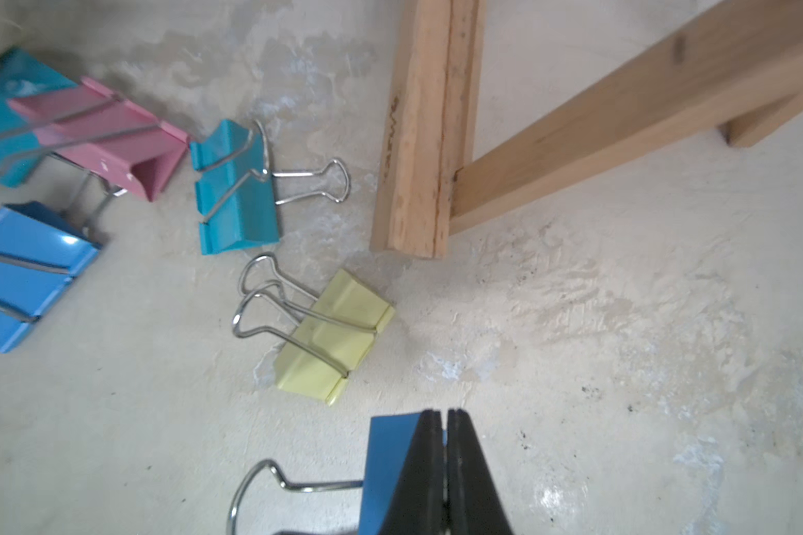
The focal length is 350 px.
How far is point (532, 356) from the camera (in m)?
0.189
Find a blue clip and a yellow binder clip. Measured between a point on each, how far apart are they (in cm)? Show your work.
Blue clip: pixel (38, 82), depth ≈ 14.8 cm
Yellow binder clip: pixel (331, 340), depth ≈ 16.8 cm
Gap in the image plane ≈ 16.1 cm
Depth gap = 16.8 - 14.8 = 2.0 cm
Straight-line distance = √(gap in the image plane² + depth gap²) = √(16.1² + 2.0²) = 16.2 cm
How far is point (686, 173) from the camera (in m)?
0.222
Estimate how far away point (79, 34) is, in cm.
17.1
